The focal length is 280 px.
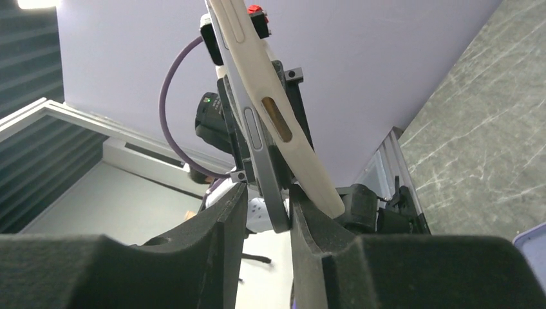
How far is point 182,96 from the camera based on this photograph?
731mm

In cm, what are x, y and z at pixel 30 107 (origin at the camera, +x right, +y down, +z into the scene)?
(-66.5, -12.2, 74.2)

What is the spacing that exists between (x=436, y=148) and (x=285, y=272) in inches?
97.32

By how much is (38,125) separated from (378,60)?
9.457 feet

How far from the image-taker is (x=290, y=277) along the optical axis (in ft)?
8.705

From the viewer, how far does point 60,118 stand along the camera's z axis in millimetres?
795

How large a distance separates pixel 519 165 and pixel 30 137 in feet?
10.263

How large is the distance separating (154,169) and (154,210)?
51.7 cm

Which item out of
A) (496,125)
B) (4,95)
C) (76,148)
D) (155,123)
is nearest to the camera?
(496,125)

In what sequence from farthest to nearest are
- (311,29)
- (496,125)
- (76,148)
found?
(76,148) > (311,29) > (496,125)

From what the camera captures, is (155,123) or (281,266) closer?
(155,123)

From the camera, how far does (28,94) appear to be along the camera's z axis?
2222mm

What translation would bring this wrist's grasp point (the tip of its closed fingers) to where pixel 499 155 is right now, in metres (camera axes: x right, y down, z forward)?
(0.306, -0.016, 0.226)

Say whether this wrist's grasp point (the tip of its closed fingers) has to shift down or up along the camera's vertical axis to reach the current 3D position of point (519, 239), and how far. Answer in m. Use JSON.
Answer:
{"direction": "down", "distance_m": 0.076}

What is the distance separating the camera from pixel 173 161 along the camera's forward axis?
899 millimetres

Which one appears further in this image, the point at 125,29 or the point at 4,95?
the point at 4,95

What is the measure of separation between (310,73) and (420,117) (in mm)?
261

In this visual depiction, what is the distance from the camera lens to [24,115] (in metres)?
0.720

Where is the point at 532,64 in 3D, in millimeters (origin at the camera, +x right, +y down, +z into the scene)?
(346, -120, 376)

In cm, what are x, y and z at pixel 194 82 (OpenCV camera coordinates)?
(-20.9, -17.7, 70.0)

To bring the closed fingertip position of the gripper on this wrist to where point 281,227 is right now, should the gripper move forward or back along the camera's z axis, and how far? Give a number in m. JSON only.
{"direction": "back", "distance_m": 0.027}

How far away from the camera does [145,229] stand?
2.923m

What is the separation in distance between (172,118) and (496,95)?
723 millimetres

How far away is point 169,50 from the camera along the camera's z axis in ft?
2.163

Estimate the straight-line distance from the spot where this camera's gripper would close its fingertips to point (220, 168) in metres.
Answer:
0.708

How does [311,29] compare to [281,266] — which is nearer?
[311,29]

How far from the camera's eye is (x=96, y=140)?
3.226m
